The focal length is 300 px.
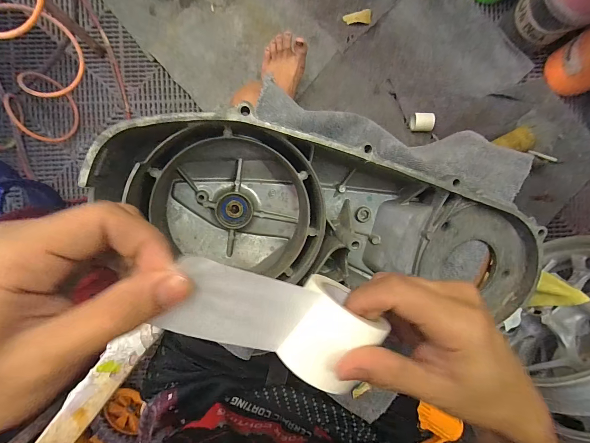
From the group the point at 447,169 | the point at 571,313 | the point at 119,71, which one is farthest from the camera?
the point at 119,71

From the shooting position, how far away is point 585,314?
59.0 cm

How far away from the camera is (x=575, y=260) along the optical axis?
700mm

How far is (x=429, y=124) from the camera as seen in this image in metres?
0.798

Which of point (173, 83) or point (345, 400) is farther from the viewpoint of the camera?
point (173, 83)

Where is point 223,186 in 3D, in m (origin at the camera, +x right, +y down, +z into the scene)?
(-0.078, -0.038, 0.325)

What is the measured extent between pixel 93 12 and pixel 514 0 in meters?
1.144

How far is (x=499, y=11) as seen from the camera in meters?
0.854

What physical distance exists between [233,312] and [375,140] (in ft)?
1.017

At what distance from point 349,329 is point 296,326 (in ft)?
0.103

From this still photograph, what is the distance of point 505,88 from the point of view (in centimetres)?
85.2

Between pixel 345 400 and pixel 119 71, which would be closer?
pixel 345 400

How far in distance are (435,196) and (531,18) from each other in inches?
32.59

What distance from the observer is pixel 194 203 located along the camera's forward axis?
1.069 ft

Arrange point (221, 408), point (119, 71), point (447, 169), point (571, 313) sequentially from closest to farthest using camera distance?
1. point (221, 408)
2. point (447, 169)
3. point (571, 313)
4. point (119, 71)

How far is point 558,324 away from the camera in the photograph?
0.593m

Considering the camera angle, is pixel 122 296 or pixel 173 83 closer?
pixel 122 296

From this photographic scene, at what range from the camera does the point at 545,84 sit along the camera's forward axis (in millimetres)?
849

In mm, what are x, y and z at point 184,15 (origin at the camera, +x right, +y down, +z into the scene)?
(-295, -553, 802)

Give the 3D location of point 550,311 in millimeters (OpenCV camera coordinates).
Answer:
(532, 186, 622)

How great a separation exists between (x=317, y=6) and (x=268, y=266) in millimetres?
796

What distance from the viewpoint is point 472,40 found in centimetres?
84.4

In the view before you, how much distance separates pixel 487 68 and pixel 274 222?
885 millimetres
